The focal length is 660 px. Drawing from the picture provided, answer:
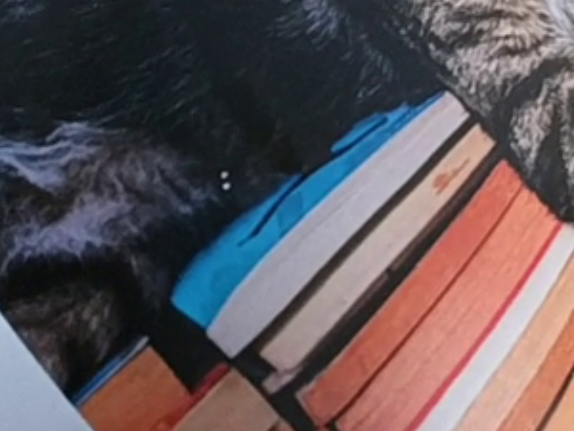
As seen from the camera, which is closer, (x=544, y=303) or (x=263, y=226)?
(x=263, y=226)

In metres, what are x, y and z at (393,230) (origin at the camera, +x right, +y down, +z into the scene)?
(0.023, 0.003, 0.139)

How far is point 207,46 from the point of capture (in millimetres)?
133

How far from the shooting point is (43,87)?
119 millimetres

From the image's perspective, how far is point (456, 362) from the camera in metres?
0.137

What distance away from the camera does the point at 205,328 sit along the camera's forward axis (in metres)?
0.120

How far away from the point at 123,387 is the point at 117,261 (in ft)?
0.075

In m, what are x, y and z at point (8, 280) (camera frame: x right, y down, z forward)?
(-0.049, 0.011, 0.109)

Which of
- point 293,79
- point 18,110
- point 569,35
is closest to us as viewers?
point 18,110

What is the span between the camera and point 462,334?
139mm

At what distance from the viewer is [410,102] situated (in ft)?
0.488

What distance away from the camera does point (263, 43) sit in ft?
0.453

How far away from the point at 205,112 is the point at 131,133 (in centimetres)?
1.6

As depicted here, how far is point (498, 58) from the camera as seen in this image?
0.162 m

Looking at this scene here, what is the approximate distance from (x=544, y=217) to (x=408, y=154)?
0.041m

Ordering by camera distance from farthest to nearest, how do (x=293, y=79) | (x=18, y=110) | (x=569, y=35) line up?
(x=569, y=35) → (x=293, y=79) → (x=18, y=110)

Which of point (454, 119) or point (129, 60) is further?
point (454, 119)

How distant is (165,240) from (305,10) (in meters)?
0.062

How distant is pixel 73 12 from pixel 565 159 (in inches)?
4.98

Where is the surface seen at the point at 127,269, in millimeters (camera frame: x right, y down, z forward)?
(-29, 10, 117)

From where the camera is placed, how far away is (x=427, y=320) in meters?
0.137

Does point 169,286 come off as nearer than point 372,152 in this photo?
Yes

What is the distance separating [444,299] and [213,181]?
2.21 inches
